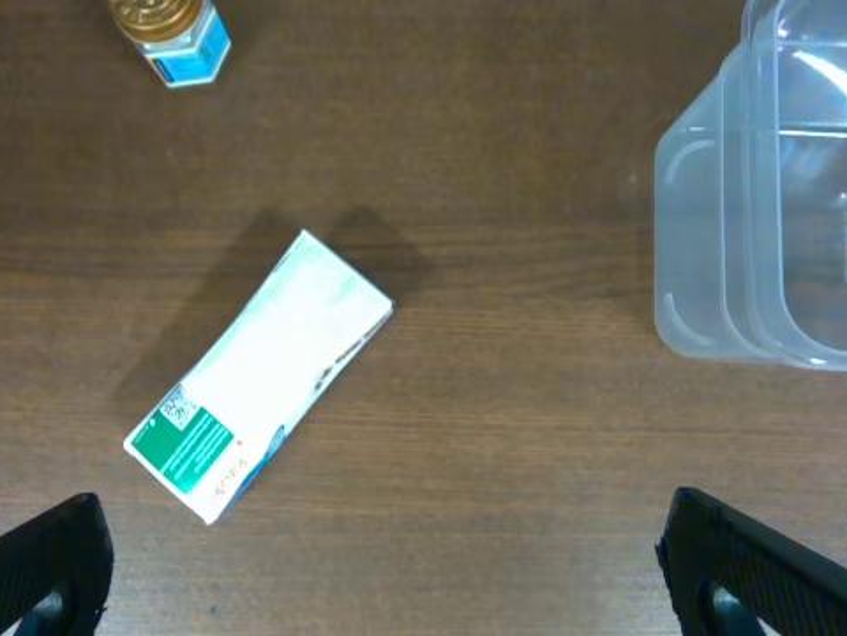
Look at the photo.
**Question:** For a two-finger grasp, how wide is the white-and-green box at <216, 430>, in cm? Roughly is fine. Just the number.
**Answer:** 5

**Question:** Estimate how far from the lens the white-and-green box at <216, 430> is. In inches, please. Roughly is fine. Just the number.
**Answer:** 9

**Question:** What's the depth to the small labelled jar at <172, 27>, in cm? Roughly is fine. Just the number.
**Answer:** 25

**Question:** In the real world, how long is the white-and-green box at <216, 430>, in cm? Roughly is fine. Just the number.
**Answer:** 12

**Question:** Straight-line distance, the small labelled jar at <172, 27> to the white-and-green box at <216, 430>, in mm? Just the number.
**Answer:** 175

